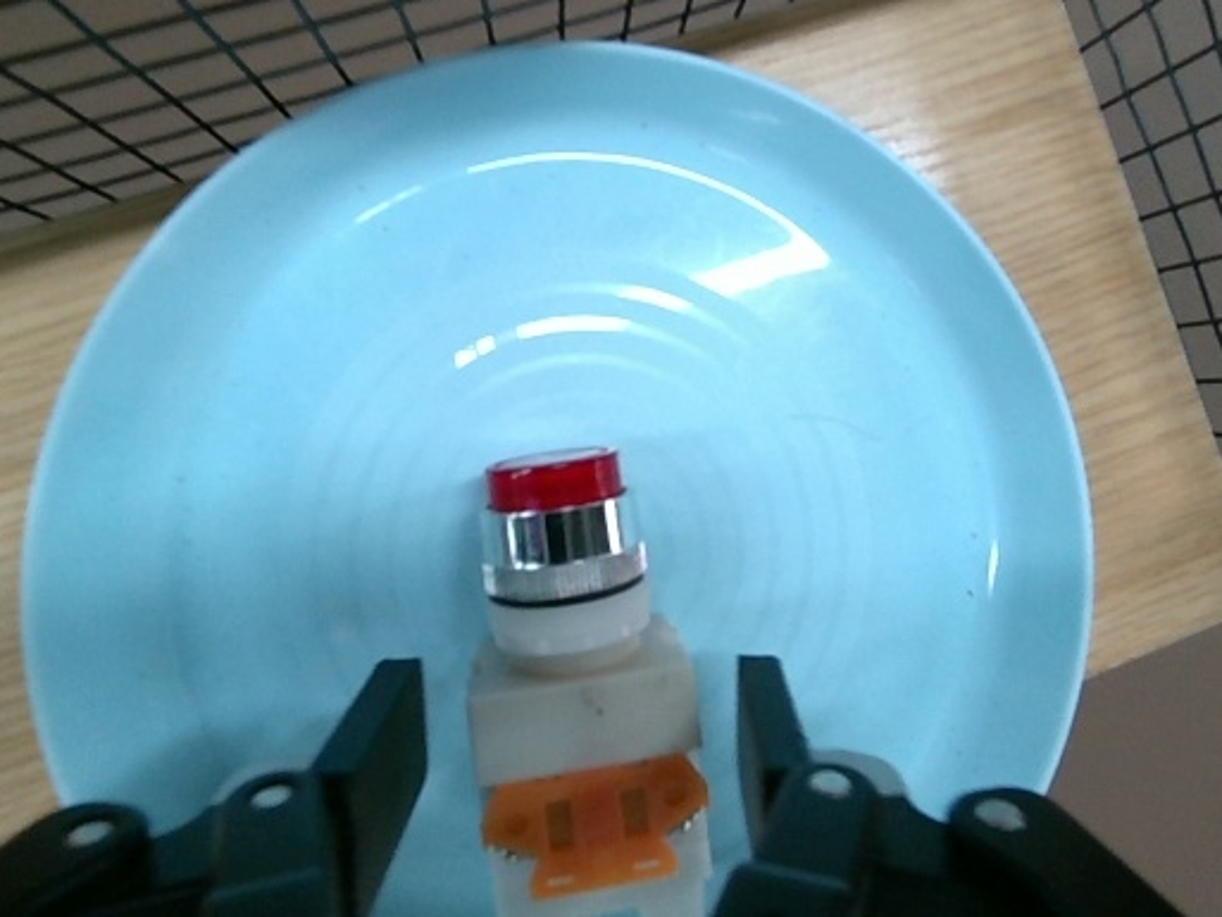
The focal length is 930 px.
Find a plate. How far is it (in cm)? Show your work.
Position in the image: (277, 439)
Endpoints: (30, 506), (1077, 450)
Span in the image = sqrt((1077 - 30)**2 + (506 - 450)**2) = 1048 px
Actual span ~ 21.1 cm
Depth = focal length * actual span / span in the image = 930 * 21.1 / 1048 = 18.7 cm
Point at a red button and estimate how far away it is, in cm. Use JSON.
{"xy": [560, 572], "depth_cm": 17.0}
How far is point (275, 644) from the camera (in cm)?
19.2
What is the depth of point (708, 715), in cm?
19.8
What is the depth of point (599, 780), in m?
0.161
